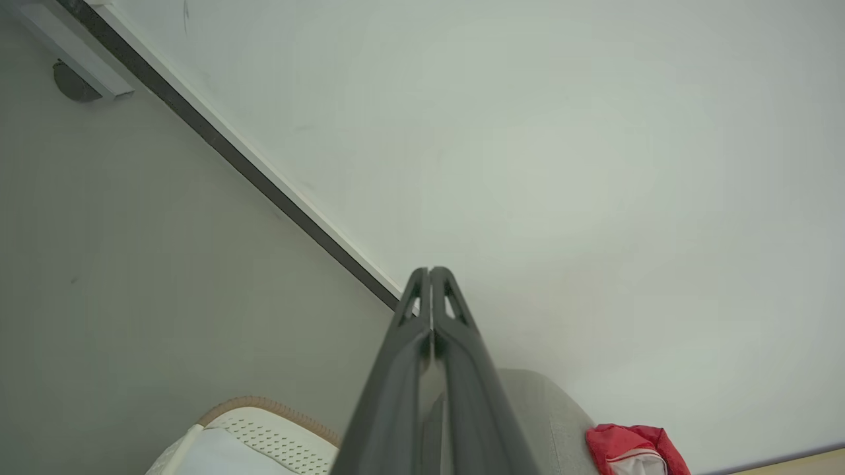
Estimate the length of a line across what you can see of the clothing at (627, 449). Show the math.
True span ≈ 14.6 cm
Endpoints: (588, 449), (675, 449)
Span in the image = 675 − 588 = 87 px
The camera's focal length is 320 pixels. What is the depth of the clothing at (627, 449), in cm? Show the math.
Distance from the camera = focal length × true span / span in the image = 320 × 14.6 / 87 = 53.7 cm
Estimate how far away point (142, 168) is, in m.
0.527
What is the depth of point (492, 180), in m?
0.664
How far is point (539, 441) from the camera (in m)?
0.548
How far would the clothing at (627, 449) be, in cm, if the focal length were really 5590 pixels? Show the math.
Distance from the camera = focal length × true span / span in the image = 5590 × 14.6 / 87 = 938.1 cm
